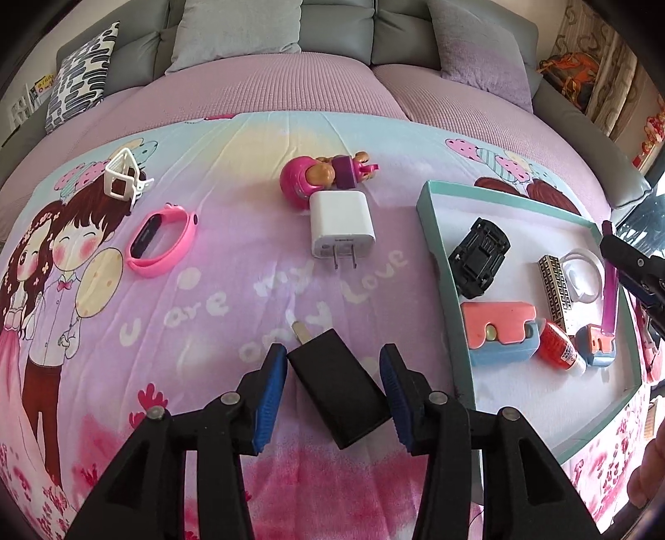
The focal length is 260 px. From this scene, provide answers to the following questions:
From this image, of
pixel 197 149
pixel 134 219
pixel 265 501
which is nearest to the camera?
pixel 265 501

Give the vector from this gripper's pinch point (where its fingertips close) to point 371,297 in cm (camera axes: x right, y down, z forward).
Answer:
(2.7, -2.7, 3.5)

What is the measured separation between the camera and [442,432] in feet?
0.201

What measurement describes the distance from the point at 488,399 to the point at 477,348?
42mm

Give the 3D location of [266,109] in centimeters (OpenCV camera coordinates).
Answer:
(-9.9, -26.8, 31.2)

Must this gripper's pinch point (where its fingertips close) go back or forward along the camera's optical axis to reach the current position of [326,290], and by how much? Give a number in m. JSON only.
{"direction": "forward", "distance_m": 0.036}

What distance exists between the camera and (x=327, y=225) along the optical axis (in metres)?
0.160

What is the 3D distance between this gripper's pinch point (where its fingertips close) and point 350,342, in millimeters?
24

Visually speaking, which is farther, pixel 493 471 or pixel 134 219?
pixel 134 219

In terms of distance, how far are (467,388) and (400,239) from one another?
11.9 centimetres

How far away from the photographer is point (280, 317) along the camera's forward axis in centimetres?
15.5

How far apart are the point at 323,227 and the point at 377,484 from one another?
16.0cm

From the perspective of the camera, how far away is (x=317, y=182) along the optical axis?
0.567 ft

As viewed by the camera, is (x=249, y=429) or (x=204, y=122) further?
(x=204, y=122)

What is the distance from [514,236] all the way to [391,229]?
5.16 inches

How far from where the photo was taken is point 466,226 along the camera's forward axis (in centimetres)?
19.7

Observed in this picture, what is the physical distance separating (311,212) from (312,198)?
0.039ft

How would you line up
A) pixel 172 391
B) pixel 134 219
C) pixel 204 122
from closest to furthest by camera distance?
pixel 172 391 < pixel 134 219 < pixel 204 122

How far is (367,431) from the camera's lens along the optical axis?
103 mm

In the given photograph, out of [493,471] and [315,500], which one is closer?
[493,471]

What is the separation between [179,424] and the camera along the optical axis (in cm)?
6.6

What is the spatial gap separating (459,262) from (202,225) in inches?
7.50

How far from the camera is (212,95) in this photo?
321 mm

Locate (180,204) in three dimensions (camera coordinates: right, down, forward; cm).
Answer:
(-13.2, -7.1, 18.8)

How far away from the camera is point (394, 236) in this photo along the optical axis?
0.622ft

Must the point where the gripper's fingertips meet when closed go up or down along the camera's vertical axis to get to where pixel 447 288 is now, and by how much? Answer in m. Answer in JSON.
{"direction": "up", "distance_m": 0.033}

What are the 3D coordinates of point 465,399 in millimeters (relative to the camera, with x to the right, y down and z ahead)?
(75, 64, 119)
